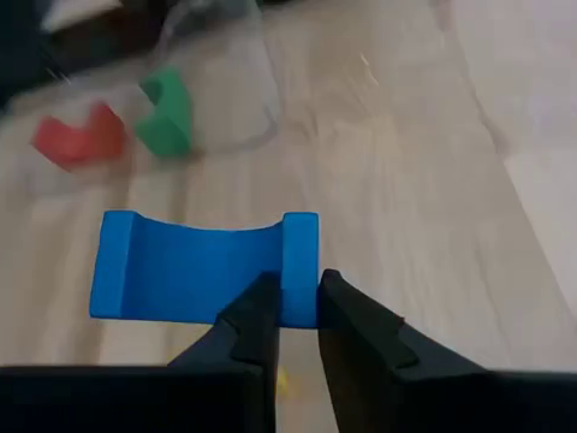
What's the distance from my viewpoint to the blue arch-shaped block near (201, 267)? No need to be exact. 12 centimetres
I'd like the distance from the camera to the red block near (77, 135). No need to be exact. 31 centimetres
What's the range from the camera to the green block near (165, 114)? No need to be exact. 26 centimetres
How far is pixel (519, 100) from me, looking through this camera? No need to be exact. 23 centimetres
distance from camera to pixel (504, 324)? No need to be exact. 17 centimetres
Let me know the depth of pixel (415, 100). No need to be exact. 25 centimetres
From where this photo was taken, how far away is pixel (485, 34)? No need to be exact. 26 centimetres
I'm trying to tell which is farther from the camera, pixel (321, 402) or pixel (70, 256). Pixel (70, 256)
